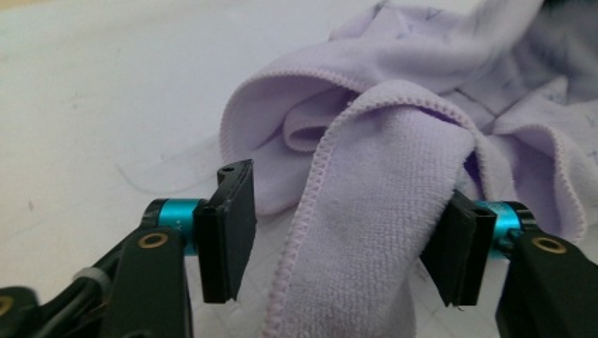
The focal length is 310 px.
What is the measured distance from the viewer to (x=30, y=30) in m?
0.23

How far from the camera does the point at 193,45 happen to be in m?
0.24

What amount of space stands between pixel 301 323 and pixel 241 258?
0.03 m

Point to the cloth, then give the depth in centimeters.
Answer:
[394,175], 8.5 centimeters

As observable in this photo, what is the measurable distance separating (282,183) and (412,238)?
9.4cm

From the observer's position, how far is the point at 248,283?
0.474 ft

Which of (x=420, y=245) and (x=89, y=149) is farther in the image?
(x=89, y=149)

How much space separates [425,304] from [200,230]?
0.12 meters

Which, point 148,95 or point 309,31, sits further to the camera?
point 309,31

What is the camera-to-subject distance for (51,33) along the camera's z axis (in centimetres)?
23.3

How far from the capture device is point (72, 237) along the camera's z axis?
5.77 inches

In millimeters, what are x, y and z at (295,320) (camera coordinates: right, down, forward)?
(-1, 37, 75)

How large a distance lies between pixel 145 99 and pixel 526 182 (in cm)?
23.2

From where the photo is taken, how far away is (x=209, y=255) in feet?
0.25

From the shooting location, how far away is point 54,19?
9.59 inches

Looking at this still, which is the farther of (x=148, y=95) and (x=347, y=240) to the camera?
(x=148, y=95)

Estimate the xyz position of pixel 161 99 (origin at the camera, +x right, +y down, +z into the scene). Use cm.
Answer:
(-9.3, -4.7, 20.7)

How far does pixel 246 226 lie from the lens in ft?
0.31
